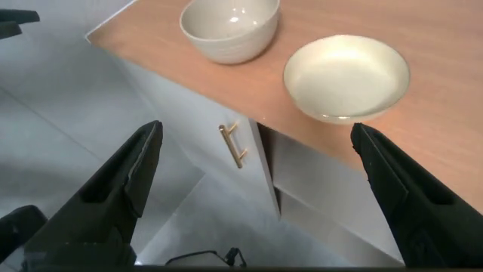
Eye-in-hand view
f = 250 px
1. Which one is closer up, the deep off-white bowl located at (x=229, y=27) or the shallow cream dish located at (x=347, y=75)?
the shallow cream dish
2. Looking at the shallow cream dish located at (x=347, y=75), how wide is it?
around 13.4 centimetres
